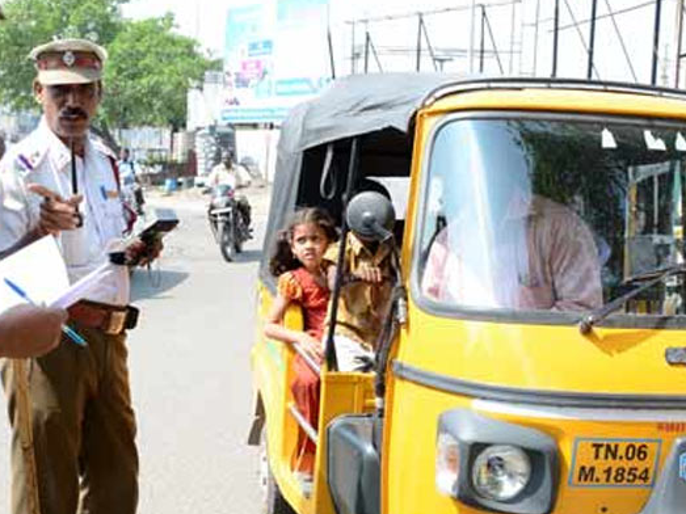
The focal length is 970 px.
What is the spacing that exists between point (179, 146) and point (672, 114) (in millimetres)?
45105

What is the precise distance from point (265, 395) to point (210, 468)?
1.18 m

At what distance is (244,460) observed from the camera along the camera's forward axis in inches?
227

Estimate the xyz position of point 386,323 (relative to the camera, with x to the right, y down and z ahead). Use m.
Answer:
(0.14, 0.22, 3.22)

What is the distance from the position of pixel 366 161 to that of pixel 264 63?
36.2 meters

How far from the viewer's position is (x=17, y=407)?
3088 millimetres

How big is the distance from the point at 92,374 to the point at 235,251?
500 inches

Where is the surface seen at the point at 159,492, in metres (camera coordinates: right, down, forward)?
(-1.00, 1.28, 5.17)

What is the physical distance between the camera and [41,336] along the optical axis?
2.05 metres

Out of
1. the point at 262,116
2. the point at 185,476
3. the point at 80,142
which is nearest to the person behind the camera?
the point at 80,142

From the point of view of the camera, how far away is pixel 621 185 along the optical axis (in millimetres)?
3261

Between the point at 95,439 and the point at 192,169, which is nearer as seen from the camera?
the point at 95,439

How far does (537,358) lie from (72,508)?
180 centimetres

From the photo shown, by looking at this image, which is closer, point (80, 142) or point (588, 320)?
point (588, 320)

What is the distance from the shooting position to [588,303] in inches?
120

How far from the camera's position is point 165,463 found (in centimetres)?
564

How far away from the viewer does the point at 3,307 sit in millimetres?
2080

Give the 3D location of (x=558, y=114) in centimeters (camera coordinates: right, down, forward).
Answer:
(69, -46, 318)

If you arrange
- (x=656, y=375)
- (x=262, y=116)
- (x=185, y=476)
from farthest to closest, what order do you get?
(x=262, y=116), (x=185, y=476), (x=656, y=375)

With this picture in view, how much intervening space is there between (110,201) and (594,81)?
71.8 inches

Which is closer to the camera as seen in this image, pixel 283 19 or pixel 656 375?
pixel 656 375

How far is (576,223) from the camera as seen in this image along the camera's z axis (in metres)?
3.17

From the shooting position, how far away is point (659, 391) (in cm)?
273
